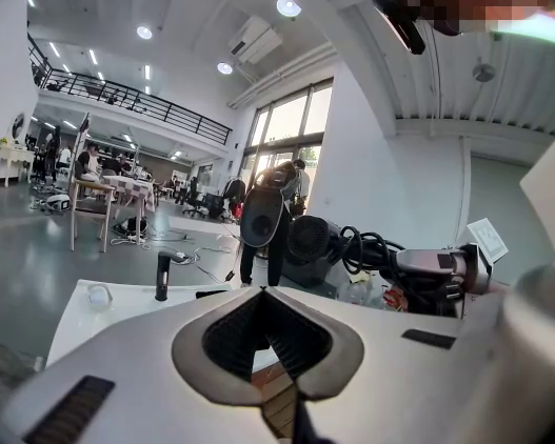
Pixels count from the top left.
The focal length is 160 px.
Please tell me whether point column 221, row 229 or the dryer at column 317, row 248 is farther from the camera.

point column 221, row 229

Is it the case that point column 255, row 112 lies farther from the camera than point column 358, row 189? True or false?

true

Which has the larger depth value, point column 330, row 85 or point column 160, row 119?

point column 160, row 119

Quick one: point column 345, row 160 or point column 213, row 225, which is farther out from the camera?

point column 213, row 225

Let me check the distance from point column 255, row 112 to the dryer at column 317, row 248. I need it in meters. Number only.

6.93

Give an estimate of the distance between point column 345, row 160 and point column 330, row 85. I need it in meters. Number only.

2.59

